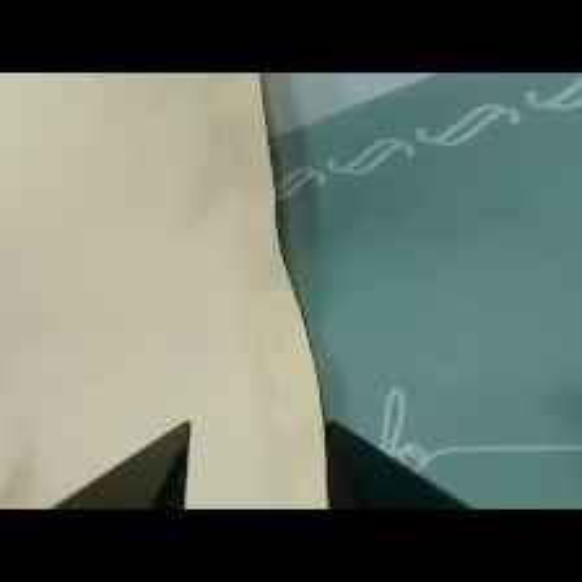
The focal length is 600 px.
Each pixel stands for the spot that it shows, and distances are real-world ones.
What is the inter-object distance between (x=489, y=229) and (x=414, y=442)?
0.299 ft

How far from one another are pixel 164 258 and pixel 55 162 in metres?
0.081

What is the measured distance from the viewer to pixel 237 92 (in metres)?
0.240

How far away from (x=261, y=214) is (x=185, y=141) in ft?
0.157

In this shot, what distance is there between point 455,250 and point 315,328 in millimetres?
68

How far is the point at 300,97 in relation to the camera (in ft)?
0.748

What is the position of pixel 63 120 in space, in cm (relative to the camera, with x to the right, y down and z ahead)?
(-9.4, -10.1, 29.7)

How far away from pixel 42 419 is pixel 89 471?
0.145 ft

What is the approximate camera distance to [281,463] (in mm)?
287

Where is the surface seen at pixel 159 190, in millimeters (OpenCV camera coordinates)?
(-43, -62, 277)

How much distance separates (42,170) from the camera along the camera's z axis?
0.314 meters

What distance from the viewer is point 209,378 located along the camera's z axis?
296mm

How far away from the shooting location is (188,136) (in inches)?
10.20

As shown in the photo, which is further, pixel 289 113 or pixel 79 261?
pixel 79 261

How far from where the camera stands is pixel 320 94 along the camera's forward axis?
0.223 metres

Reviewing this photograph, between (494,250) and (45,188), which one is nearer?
(494,250)

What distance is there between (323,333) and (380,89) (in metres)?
0.098

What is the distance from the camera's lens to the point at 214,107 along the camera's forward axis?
0.248 metres

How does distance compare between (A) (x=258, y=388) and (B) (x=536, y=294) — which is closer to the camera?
(B) (x=536, y=294)

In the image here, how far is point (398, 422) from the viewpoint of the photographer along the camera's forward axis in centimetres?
24.5

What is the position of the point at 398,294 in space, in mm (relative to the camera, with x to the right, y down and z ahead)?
(56, -11, 229)
